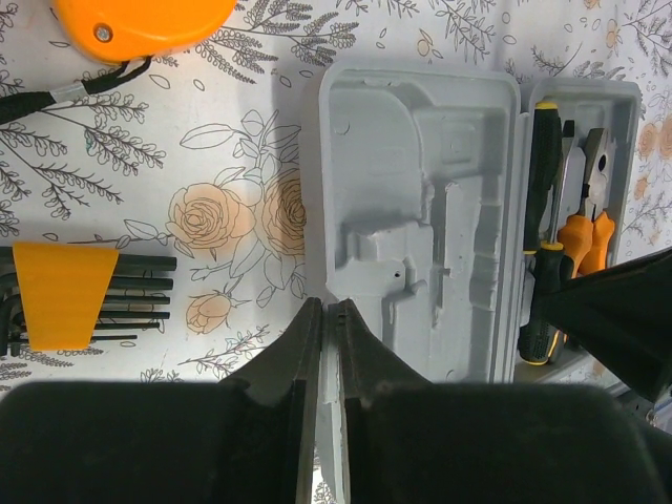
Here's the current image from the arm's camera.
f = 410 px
What's the range from the camera to the surface at column 620, row 314?
a. 214 millimeters b. 151 millimeters
Answer: a
From the camera's point of view, which is nearer: the surface at column 190, row 152 or the surface at column 580, row 116?
a. the surface at column 580, row 116 b. the surface at column 190, row 152
Answer: b
Distance from the surface at column 275, row 159 to the surface at column 190, row 152?
a. 131 millimeters b. 67 millimeters c. 17 millimeters d. 34 millimeters
Answer: d
